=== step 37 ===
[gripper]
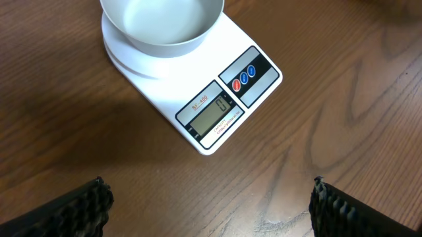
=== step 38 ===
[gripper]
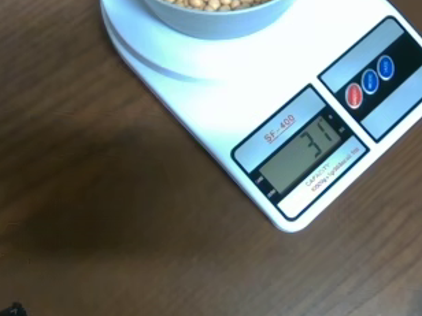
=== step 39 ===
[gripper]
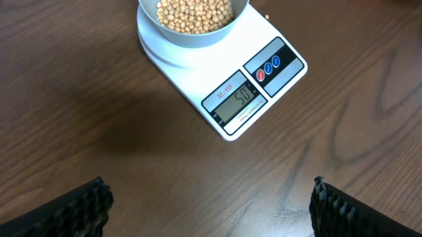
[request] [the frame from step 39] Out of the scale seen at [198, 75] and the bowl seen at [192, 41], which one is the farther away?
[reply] the scale
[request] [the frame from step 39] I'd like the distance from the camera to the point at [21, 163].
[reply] 256 millimetres
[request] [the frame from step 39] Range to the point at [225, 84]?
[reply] 267 millimetres
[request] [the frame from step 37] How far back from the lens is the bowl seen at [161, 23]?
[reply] 248 millimetres
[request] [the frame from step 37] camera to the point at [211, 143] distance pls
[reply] 246 millimetres
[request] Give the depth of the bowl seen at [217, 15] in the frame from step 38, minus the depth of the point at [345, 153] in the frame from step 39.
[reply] -57 millimetres
